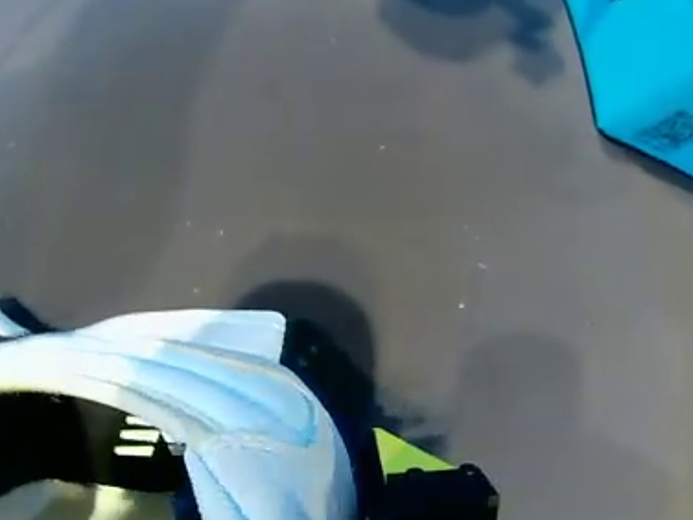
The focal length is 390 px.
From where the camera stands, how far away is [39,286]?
154 mm

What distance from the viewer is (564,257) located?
7.31 inches

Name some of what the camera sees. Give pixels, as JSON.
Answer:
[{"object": "shoe", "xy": [93, 410]}]

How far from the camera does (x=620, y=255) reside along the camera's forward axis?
0.191 m

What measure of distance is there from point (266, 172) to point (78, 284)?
109 mm

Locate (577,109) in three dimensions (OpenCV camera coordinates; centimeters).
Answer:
(14.6, -9.8, 20.1)

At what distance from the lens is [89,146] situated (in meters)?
0.167

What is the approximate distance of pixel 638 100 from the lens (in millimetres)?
162

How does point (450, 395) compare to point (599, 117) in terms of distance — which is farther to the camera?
point (599, 117)

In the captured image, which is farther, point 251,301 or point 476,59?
point 476,59

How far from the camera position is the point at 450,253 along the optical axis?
0.585ft

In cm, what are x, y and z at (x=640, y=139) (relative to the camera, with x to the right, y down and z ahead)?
(18.7, -8.1, 18.7)

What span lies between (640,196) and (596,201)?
0.156ft

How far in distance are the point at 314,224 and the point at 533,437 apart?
0.156m

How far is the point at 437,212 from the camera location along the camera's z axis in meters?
0.180

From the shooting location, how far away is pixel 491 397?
171 millimetres

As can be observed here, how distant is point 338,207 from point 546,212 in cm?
11.1
